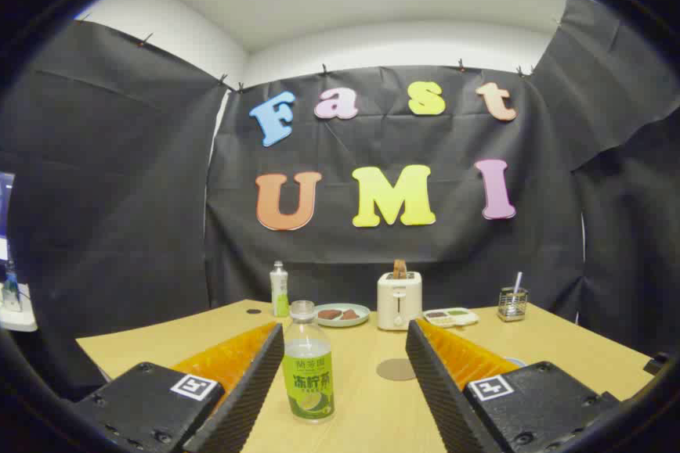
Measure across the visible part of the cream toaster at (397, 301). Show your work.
Real span ≈ 11.3 cm
Edge pixels: (377, 301), (421, 301)
Span in pixels = 421 − 377 = 44 px
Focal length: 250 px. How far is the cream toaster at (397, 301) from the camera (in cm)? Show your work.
Depth = focal length × real span ÷ span in pixels = 250 × 11.3 ÷ 44 = 64.2 cm
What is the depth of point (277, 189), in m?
1.055
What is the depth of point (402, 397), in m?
0.281
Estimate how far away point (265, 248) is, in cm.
99.9
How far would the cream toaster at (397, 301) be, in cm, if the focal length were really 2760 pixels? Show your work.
Depth = focal length × real span ÷ span in pixels = 2760 × 11.3 ÷ 44 = 708.8 cm
